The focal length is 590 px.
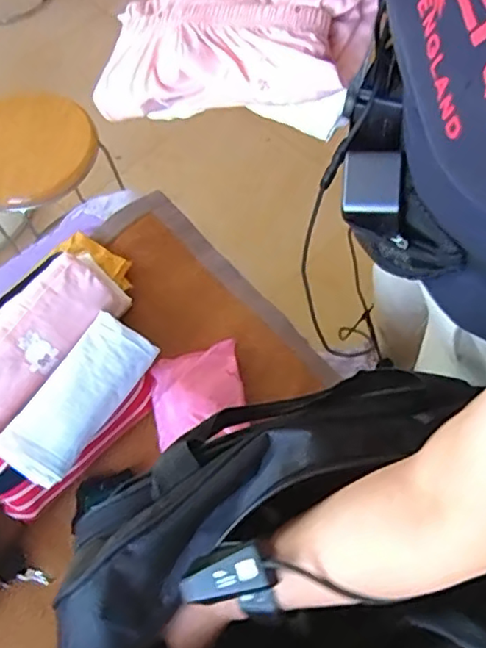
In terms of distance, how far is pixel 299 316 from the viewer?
4.750ft

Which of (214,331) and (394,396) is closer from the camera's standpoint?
(394,396)

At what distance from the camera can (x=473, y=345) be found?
556 millimetres

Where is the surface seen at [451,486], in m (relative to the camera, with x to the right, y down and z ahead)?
(0.112, 0.087, 0.316)

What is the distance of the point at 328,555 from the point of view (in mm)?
398

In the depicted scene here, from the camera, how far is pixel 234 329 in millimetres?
871

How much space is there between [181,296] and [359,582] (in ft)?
1.925

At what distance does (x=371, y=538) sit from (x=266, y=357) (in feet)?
1.560

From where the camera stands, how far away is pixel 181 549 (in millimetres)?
478

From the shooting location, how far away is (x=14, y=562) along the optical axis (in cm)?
74.5

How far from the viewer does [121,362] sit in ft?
2.480

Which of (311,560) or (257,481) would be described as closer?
(311,560)

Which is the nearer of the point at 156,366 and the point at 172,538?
the point at 172,538

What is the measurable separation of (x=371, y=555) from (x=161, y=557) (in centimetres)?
18.4

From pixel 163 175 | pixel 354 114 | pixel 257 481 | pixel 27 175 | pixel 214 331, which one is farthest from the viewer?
pixel 163 175

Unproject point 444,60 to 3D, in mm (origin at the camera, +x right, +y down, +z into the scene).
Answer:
(95, -124, 273)

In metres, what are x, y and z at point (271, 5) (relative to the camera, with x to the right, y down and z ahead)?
(0.023, -0.258, 0.470)

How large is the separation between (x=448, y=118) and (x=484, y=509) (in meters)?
0.193

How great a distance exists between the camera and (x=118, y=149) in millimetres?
1601

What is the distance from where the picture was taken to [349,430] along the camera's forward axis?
0.509 m

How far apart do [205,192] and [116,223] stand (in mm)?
708

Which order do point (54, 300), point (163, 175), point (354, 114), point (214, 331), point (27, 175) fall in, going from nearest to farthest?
point (354, 114)
point (54, 300)
point (214, 331)
point (27, 175)
point (163, 175)

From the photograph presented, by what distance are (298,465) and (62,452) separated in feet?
1.180
